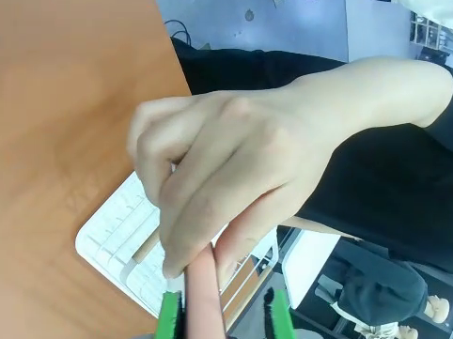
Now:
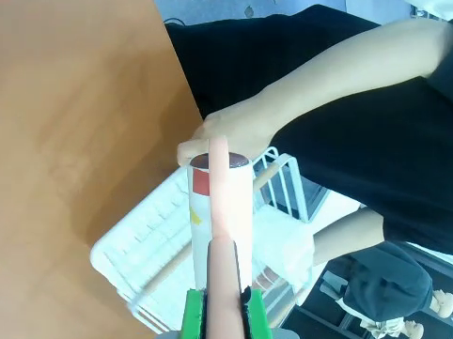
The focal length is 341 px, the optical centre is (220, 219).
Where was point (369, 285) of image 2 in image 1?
[364, 289]
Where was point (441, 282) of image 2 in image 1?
[436, 287]
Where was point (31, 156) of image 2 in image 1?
[31, 155]
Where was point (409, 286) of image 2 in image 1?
[404, 291]
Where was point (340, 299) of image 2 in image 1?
[335, 303]
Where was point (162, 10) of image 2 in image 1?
[162, 12]
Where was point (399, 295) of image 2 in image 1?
[394, 300]
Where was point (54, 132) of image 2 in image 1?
[54, 132]
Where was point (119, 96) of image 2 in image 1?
[120, 97]
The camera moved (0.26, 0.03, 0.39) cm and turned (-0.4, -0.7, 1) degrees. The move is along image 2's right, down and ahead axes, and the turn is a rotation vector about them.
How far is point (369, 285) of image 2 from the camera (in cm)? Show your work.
In image 1: (364, 289)
Lens distortion: too large to triangulate
Depth ≈ 219.6 cm
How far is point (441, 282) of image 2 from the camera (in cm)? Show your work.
In image 1: (436, 287)
Lens distortion: too large to triangulate
Depth ≈ 430.7 cm
